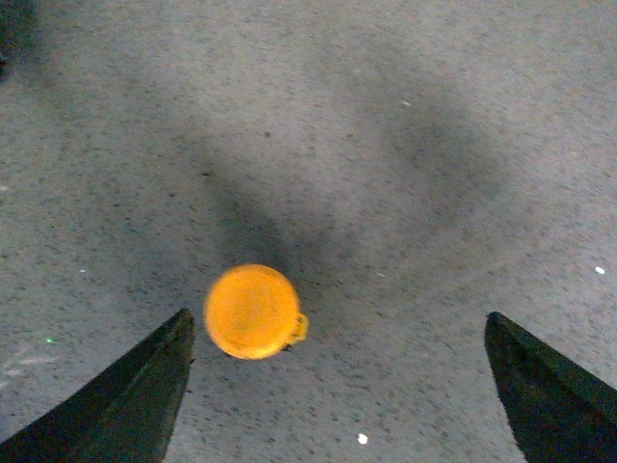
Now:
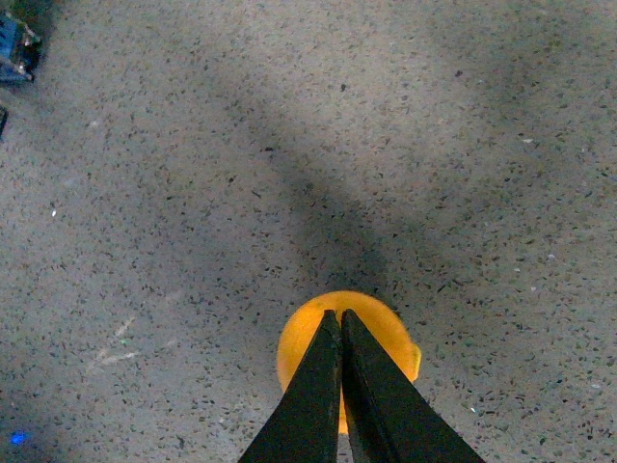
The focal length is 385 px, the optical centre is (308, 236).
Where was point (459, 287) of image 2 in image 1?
[340, 286]
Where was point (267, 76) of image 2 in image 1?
[208, 119]
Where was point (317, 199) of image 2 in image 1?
[241, 215]
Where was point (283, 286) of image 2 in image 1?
[209, 281]
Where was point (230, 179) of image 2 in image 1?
[172, 195]
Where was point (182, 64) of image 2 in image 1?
[138, 100]
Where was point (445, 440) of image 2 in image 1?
on the gripper
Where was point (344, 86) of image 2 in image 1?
[267, 134]
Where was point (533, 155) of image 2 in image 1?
[394, 197]
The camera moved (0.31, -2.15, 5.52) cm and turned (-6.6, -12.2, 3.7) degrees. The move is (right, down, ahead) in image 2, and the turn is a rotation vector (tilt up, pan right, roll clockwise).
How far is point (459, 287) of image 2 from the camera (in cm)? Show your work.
Same point in image 1: (340, 286)
Lens distortion: small
Corrected for the turn = (340, 286) rotated by (6.6, 12.2, -3.7) degrees = (427, 237)
Parallax in y = 237 - 287 = -50 px
Pixels from centre = 237 - 236 = 1 px
Depth = (focal length * move down - pixels from centre * move ahead) / parallax = (385 * (-2.15) - 1 * 5.52) / (-50) = (-827.75 - 5.52) / (-50) = -833.27 / (-50) = 16.7 cm
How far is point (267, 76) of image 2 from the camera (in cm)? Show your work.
Same point in image 1: (208, 119)
Lens distortion: small
Corrected for the turn = (208, 119) rotated by (6.6, 12.2, -3.7) degrees = (281, 78)
Parallax in x = 281 - 267 = 14 px
Pixels from centre = 281 - 308 = -27 px
Depth = (focal length * move right - pixels from centre * move ahead) / parallax = (385 * 0.31 - (-27) * 5.52) / 14 = (119.35 - (-149.04)) / 14 = 268.39 / 14 = 19.2 cm
